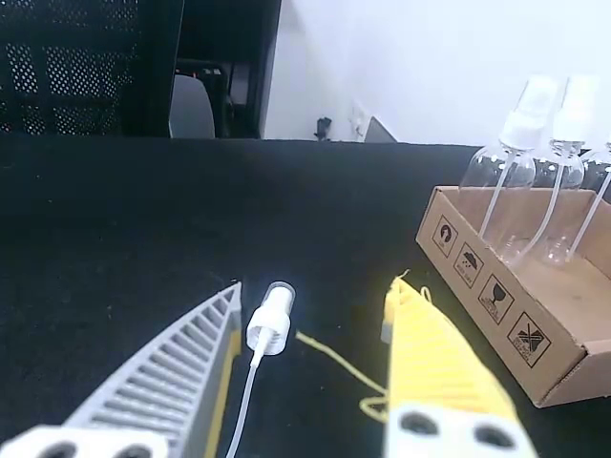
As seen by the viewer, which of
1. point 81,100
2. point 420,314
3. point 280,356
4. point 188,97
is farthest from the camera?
point 188,97

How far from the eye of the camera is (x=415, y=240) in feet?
1.200

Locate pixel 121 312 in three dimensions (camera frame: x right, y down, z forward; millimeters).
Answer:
(-105, 54, 263)

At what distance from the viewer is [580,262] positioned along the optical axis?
376mm

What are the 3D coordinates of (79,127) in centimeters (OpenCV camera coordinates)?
(-27.9, -12.5, 56.5)

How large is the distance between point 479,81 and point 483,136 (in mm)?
137

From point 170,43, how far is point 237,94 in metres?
1.614

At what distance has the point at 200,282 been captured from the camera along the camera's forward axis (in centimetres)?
29.2

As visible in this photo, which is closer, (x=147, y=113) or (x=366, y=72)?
(x=147, y=113)

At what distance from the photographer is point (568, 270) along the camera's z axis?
36.5 centimetres

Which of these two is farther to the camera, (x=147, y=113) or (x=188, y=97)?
(x=188, y=97)

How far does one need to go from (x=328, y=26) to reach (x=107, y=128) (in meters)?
1.469

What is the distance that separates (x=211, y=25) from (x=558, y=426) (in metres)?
1.950

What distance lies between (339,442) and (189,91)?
0.670m

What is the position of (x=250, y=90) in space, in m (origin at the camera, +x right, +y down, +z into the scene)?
(-0.207, -0.625, 2.030)

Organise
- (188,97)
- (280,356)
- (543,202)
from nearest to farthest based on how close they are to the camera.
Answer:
(280,356)
(543,202)
(188,97)

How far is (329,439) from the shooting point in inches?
8.59

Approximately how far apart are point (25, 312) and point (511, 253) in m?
0.357

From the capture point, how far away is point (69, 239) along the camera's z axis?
0.307 metres

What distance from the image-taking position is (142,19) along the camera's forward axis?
48.7 cm

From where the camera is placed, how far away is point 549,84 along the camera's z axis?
262 millimetres

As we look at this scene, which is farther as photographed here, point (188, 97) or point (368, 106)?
point (368, 106)

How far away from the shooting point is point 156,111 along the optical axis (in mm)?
553
